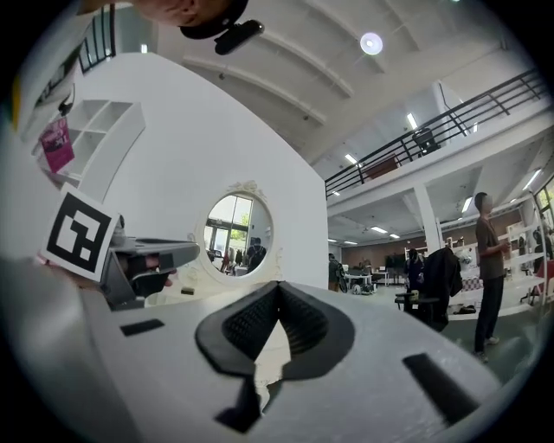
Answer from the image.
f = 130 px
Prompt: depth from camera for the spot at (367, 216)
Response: 3884 mm

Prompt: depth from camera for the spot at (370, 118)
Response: 2908 mm

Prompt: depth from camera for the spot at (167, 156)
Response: 684 mm

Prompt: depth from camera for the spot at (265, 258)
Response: 895 mm

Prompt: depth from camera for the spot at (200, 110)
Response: 868 mm

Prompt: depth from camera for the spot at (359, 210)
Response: 3276 mm

